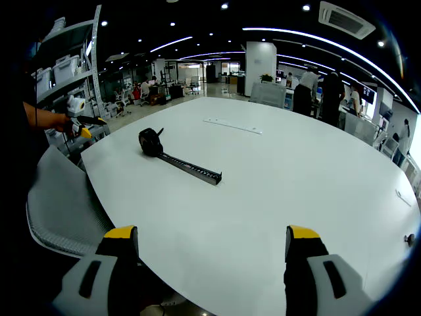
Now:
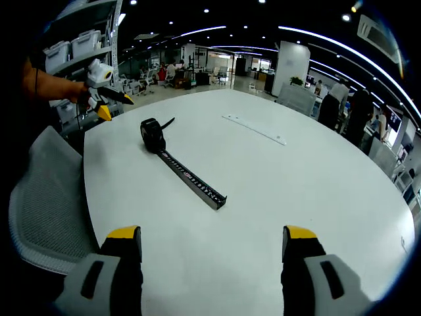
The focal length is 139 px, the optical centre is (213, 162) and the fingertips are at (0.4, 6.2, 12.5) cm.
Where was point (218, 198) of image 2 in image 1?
[216, 175]
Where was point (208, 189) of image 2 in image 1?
[206, 172]
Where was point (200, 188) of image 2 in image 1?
[200, 172]
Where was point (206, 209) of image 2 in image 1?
[207, 186]
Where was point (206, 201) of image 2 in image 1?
[206, 180]
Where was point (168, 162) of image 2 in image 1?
[168, 161]
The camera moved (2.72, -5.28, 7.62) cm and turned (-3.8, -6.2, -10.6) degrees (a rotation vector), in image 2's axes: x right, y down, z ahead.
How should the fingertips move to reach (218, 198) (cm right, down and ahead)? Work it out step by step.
In image 1: (216, 175)
Lens distortion: too large to triangulate
Depth by eye ~ 25.1 cm
Right of the camera ~ 1.1 cm
Down from the camera ~ 6.7 cm
Offset = (right, down, depth) - fingertips = (1.1, 6.7, 25.1) - (0.4, 6.2, 12.5) = (0.7, 0.5, 12.6) cm
Between the fingers? no
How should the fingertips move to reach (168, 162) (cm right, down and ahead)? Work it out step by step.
In image 1: (168, 161)
Lens distortion: small
Without the rotation = (168, 161) rotated by (3.8, 6.2, 10.6) degrees = (186, 145)
Parallax in x = 186 - 168 = 18 px
Pixels from centre = 186 - 213 = -27 px
Depth = (focal length * move right - pixels from centre * move ahead) / parallax = (139 * 2.72 - (-27) * 7.62) / 18 = (378.08 - (-205.74)) / 18 = 583.82 / 18 = 32.4 cm
Right of the camera ~ -10.9 cm
Down from the camera ~ 0.1 cm
Offset = (right, down, depth) - fingertips = (-10.9, 0.1, 32.4) - (0.4, 6.2, 12.5) = (-11.3, -6.1, 19.9) cm
Between the fingers? no
